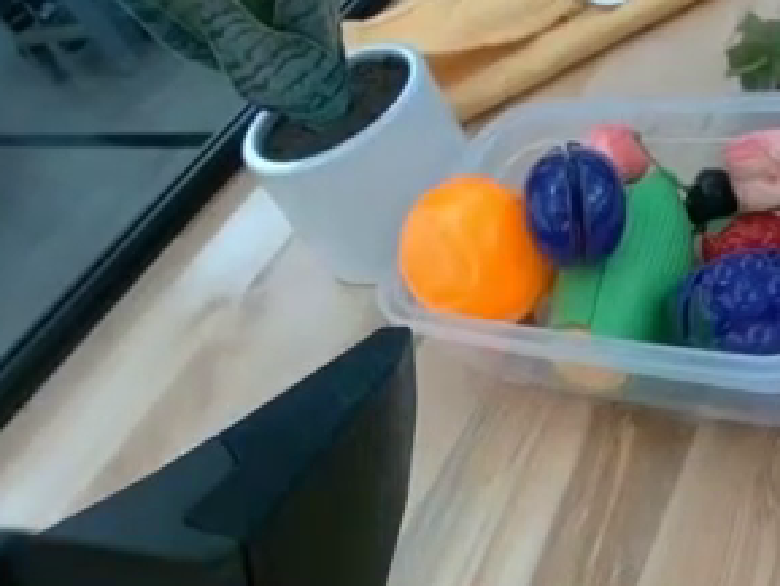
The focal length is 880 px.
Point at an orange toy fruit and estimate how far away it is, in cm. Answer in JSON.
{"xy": [479, 271], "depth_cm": 29.6}
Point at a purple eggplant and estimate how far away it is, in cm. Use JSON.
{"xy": [573, 195], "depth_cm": 27.9}
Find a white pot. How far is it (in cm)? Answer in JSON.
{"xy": [346, 190], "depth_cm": 38.1}
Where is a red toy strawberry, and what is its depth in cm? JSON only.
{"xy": [770, 55], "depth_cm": 38.8}
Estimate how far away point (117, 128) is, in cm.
317.5
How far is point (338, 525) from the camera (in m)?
0.076
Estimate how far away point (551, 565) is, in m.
0.277
